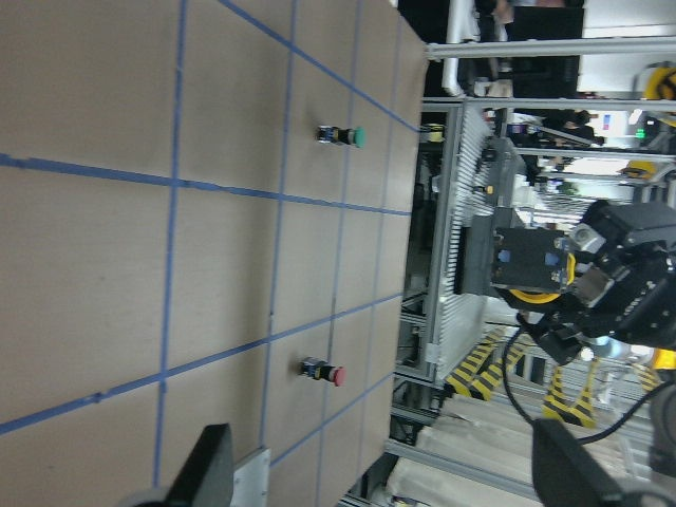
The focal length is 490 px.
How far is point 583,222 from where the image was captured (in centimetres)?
35.2

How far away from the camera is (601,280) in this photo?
1.171ft

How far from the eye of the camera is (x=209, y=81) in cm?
62.5

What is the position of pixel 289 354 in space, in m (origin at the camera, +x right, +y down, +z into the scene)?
(-0.105, 0.189, 0.918)

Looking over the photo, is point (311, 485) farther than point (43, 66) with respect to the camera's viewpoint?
Yes

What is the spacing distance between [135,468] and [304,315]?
41.9cm

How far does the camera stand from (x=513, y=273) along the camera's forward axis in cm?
38.0

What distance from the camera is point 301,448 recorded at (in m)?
1.008

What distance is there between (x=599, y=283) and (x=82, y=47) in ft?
1.621

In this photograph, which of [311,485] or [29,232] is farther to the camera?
[311,485]

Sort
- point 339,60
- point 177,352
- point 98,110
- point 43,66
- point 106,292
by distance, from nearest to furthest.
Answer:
point 43,66, point 98,110, point 106,292, point 177,352, point 339,60

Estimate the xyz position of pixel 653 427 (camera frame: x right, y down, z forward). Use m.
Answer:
(0.323, 0.184, 0.518)

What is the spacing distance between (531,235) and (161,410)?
1.628 ft

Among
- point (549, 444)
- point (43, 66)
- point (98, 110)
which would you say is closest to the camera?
point (549, 444)

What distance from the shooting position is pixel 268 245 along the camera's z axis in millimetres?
806

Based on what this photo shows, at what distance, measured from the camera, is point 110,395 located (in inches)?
21.64

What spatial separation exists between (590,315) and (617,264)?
45 mm

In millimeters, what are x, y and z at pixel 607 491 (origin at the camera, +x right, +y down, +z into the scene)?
(55, 50, 103)

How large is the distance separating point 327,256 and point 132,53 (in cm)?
56.9

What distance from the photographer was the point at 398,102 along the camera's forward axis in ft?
4.056

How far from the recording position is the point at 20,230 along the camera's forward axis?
434mm

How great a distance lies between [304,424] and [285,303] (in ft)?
0.967

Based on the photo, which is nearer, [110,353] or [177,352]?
[110,353]
